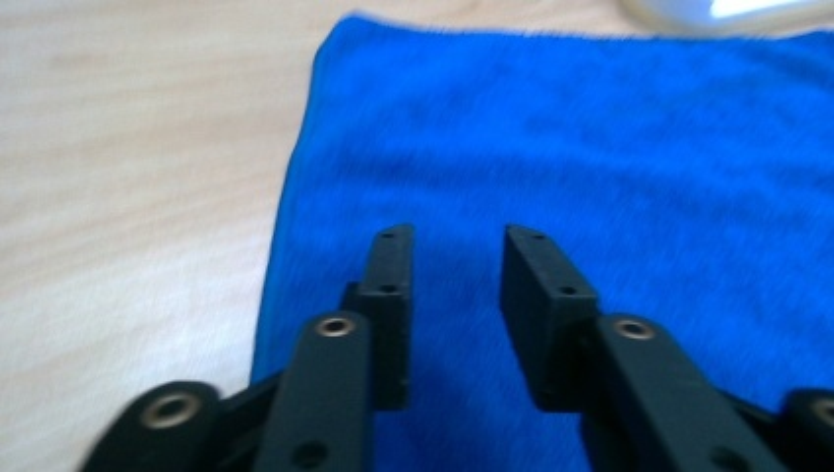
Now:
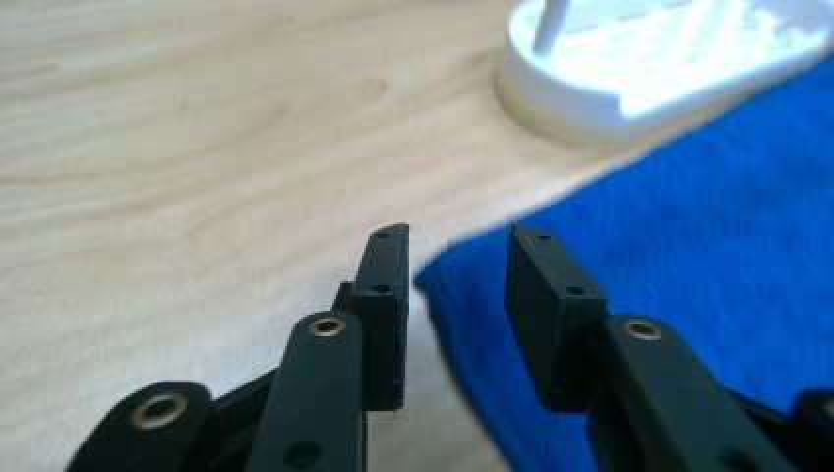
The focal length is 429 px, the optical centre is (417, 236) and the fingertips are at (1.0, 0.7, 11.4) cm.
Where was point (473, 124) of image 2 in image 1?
[602, 20]
